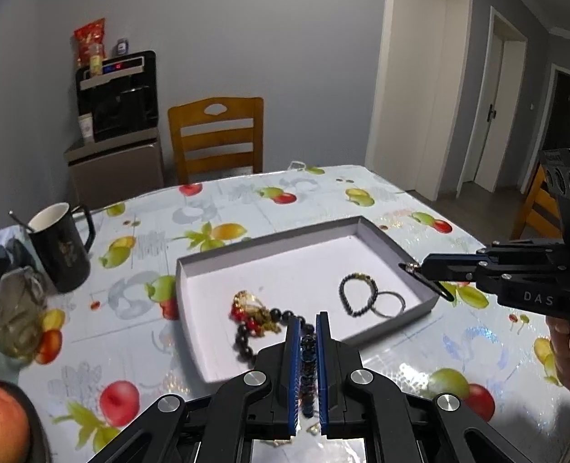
Going straight from the wooden chair at 216,139 to the shallow grey tray at 200,269 covers 36 inches.
The distance between the lens and the shallow grey tray at 200,269 is 15 inches.
In camera coordinates, the wooden chair at 216,139 has a depth of 45 inches.
